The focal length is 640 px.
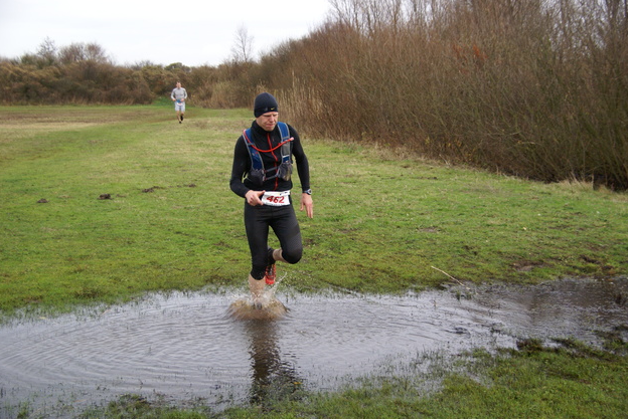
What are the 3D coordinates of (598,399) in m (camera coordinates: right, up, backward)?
(1.97, -1.32, -4.43)

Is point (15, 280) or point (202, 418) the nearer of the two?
point (202, 418)

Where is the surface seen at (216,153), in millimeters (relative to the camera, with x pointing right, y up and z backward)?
(-3248, 1886, -21385)

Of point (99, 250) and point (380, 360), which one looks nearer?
point (380, 360)

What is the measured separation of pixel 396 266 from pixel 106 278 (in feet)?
11.9

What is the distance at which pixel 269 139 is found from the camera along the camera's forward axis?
6.38m

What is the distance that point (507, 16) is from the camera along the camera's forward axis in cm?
1819

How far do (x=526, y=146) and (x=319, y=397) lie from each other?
42.7 ft

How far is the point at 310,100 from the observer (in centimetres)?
2742

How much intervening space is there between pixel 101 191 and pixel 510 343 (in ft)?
34.0

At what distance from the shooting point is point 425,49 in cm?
2040

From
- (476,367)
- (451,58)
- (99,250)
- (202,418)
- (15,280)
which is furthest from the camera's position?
(451,58)

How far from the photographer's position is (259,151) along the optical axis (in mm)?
6328

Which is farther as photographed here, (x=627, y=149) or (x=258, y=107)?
(x=627, y=149)

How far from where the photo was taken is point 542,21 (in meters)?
15.5

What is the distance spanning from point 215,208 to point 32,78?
207 ft

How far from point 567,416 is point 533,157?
1270cm

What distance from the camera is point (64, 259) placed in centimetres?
854

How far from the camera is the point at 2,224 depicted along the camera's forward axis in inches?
416

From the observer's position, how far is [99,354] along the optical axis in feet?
18.5

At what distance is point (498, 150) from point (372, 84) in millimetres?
6662

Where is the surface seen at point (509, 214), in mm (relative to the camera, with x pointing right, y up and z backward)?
(3461, -89, -11315)

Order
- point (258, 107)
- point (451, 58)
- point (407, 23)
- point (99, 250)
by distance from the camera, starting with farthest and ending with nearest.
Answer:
point (407, 23)
point (451, 58)
point (99, 250)
point (258, 107)
